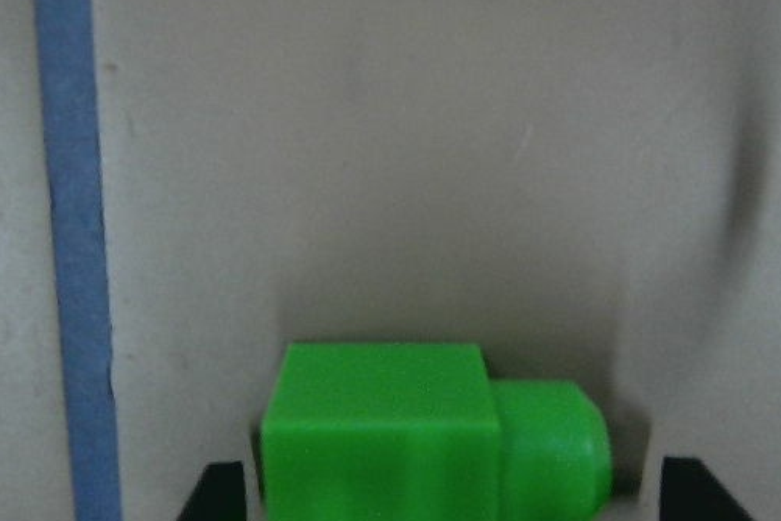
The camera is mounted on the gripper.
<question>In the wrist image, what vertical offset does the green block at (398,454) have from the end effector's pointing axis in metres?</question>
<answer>up 0.026 m</answer>
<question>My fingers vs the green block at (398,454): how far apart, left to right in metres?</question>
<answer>left 0.011 m</answer>
